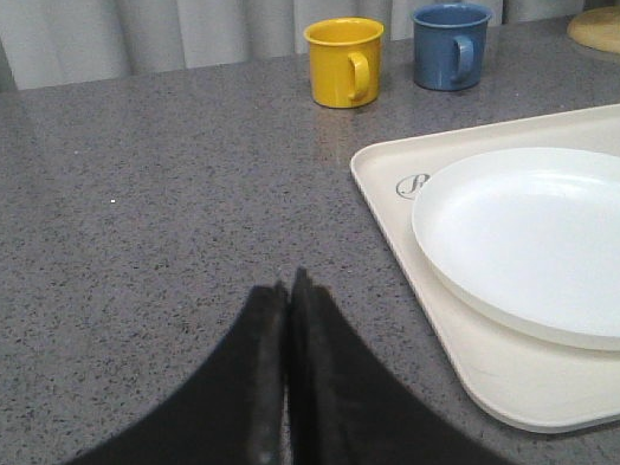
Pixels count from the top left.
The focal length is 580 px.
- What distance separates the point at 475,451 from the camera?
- I'd say 6.6 centimeters.
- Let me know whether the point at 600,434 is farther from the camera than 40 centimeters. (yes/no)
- no
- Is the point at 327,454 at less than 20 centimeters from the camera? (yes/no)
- yes
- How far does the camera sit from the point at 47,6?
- 61.4 centimeters.
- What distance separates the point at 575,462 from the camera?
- The camera is 25.8 centimeters from the point at 575,462.
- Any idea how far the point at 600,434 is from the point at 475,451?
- About 23.9 centimeters, straight-line.
